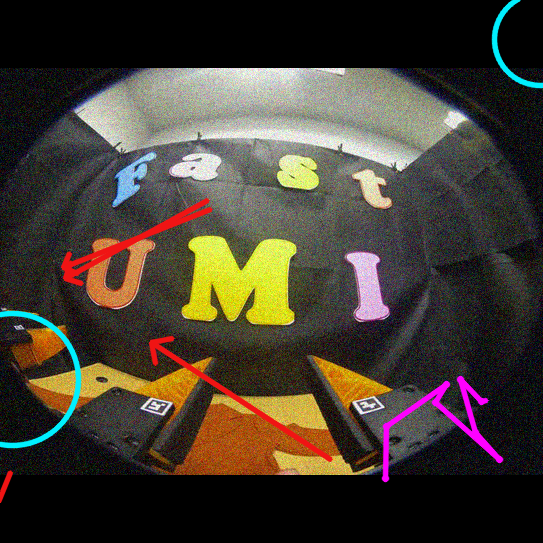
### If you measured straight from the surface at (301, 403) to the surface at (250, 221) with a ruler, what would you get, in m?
0.746

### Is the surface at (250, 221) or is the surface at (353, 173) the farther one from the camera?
surface at (353, 173)

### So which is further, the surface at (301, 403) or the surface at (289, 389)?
surface at (289, 389)

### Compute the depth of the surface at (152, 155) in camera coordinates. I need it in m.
0.661

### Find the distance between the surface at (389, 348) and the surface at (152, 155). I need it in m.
1.552

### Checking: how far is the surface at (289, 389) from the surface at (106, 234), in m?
1.026

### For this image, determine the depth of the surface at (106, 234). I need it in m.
0.555

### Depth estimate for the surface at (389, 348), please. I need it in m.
0.635

